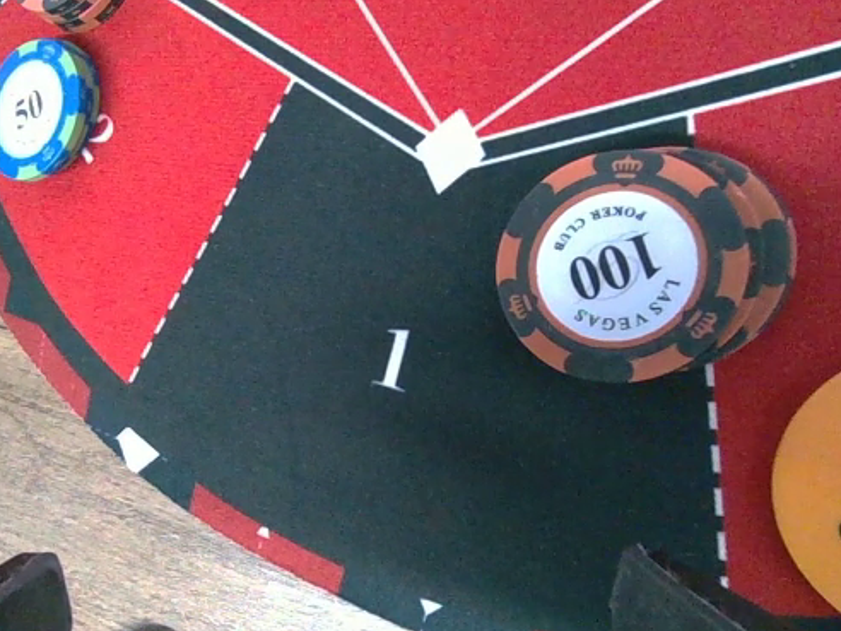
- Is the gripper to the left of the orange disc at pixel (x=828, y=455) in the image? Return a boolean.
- true
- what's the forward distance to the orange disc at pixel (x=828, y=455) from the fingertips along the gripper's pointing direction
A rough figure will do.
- approx. 2 centimetres
